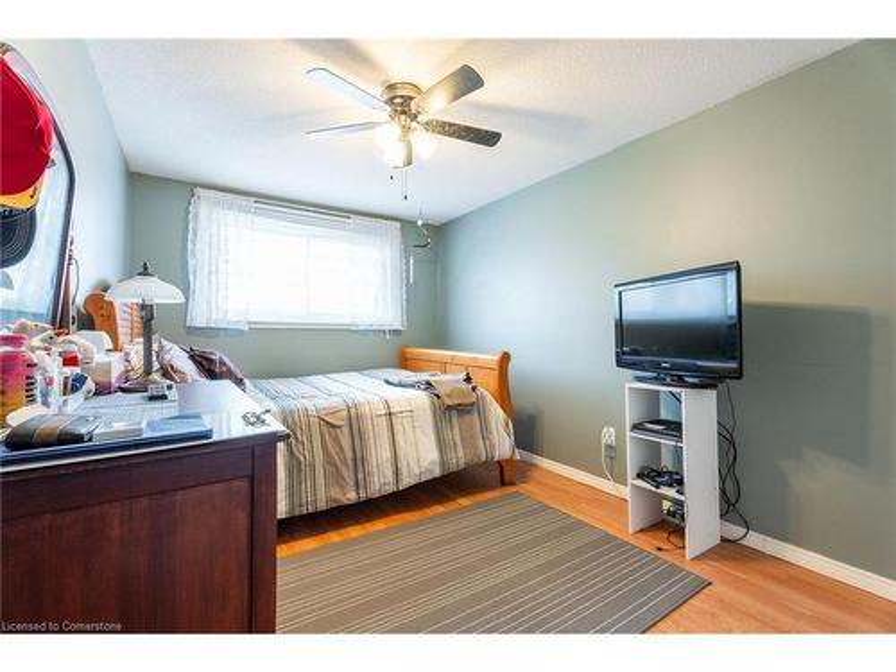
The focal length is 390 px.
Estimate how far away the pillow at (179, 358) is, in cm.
195.7
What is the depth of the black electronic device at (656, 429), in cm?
207.5
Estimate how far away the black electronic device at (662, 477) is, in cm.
207.6
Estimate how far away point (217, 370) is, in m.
2.304
